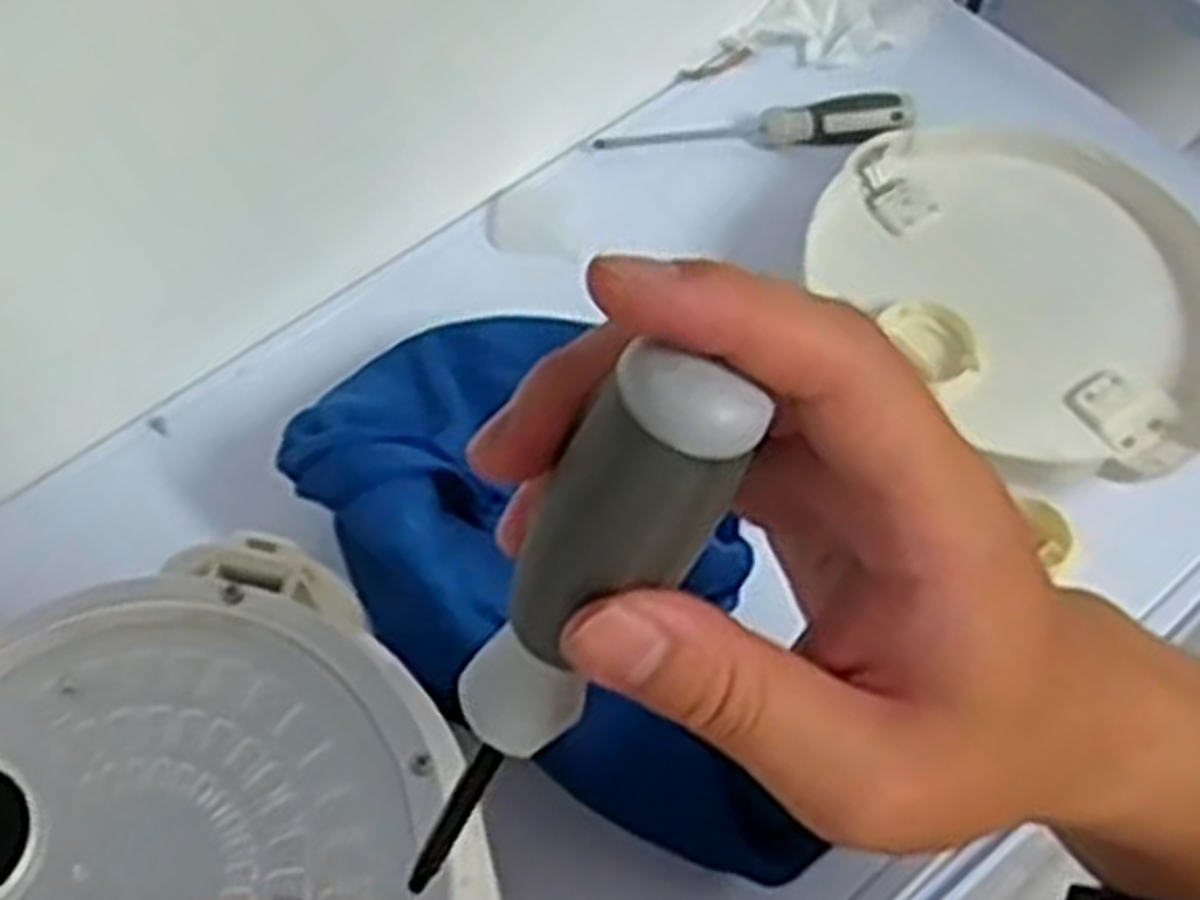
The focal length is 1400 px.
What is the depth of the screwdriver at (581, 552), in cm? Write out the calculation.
Opposite edges: (712, 359), (416, 893)
Real size parallel to the image plane: about 12.5 cm
Size in the image = sqrt((712 - 416)^2 + (893 - 359)^2) = 611 px
Depth = focal length * real size / size in the image = 1400 * 12.5 / 611 = 28.6 cm
